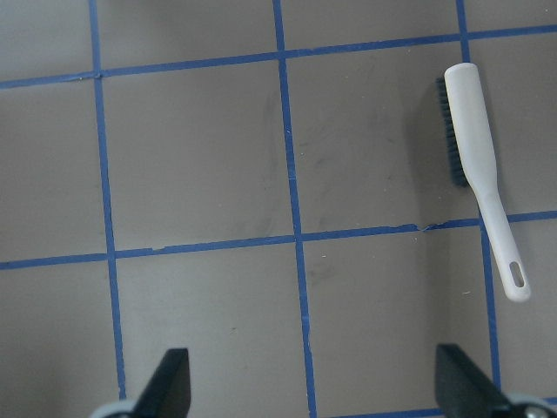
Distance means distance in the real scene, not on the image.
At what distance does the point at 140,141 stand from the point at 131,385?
1.042 ft

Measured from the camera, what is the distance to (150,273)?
1.715ft

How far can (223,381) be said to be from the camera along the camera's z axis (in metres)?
0.521

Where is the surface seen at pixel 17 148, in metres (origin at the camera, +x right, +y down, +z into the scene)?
(-0.350, -0.076, 0.527)

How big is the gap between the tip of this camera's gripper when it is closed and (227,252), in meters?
0.371

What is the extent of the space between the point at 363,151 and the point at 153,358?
38.2 cm

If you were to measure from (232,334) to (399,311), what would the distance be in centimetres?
21.6

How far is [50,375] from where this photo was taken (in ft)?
1.722

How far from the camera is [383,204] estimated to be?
0.519 metres

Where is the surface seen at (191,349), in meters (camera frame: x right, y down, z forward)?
(-0.120, 0.186, 0.522)

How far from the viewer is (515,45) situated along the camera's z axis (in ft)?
1.691

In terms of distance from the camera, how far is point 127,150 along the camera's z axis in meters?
0.524

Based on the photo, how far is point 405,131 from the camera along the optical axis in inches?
20.40

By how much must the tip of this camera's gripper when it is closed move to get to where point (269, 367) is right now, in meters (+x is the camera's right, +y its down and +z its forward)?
(-0.029, 0.149, 0.360)

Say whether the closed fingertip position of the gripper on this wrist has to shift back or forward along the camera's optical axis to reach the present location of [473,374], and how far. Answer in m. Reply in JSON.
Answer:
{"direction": "back", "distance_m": 0.038}

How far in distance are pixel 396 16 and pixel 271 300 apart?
401mm

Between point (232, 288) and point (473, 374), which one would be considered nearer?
point (473, 374)

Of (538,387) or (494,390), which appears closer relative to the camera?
(494,390)

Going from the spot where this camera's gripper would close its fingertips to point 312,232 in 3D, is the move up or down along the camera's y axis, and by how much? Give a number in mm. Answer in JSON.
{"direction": "up", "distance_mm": 27}

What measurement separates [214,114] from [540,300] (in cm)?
48.4

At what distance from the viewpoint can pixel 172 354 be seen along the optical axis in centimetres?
13.6

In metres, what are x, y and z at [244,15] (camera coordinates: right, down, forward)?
(-0.051, -0.248, 0.522)

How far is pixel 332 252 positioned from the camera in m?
0.519

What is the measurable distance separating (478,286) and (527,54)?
12.00 inches

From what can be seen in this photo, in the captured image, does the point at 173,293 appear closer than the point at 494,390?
No
